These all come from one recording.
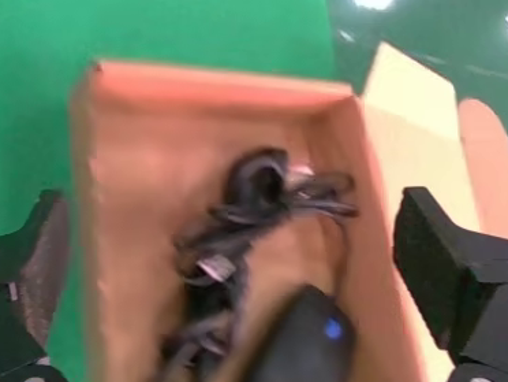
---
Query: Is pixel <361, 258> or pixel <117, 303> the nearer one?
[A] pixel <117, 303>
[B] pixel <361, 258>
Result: [A]
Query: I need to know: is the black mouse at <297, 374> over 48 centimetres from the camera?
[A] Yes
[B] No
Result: [B]
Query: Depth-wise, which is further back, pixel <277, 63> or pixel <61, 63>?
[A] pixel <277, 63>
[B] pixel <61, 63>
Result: [A]
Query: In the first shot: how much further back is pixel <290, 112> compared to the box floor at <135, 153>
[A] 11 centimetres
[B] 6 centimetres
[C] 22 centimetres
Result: [B]
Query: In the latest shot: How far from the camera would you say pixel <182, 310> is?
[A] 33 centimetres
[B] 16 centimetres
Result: [A]
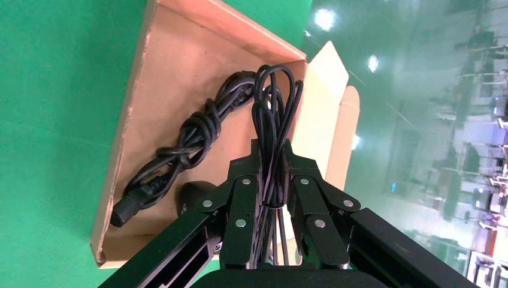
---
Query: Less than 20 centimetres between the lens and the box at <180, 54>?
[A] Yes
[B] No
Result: [B]
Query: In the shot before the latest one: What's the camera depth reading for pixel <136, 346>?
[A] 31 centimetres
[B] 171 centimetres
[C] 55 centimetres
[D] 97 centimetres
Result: [A]
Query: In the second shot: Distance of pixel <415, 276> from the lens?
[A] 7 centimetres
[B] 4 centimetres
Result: [A]
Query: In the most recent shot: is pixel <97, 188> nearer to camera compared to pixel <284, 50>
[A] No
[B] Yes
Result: [B]
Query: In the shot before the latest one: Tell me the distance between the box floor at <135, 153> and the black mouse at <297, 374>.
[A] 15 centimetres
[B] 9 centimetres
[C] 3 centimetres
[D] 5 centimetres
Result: [A]
